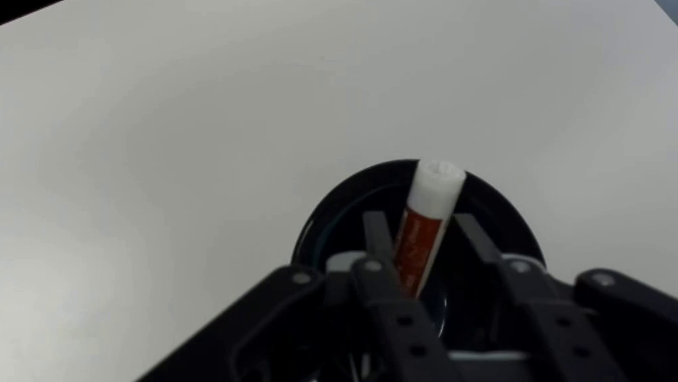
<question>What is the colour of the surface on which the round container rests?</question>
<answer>White or light grey</answer>
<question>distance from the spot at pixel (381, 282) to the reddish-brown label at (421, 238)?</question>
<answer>8.2 cm</answer>
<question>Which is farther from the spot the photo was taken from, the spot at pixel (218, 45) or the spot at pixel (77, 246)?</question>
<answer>the spot at pixel (218, 45)</answer>
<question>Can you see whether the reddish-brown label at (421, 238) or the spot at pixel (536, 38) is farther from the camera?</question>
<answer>the spot at pixel (536, 38)</answer>
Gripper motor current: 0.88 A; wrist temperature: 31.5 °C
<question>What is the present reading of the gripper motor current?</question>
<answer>The gripper motor current is 0.88 A.</answer>
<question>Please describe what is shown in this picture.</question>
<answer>A dark robotic gripper is positioned around a white-capped tube with a reddish label, above a dark round container on a pale surface.</answer>
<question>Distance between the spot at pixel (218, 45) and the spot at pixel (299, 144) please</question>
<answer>8.2 cm</answer>
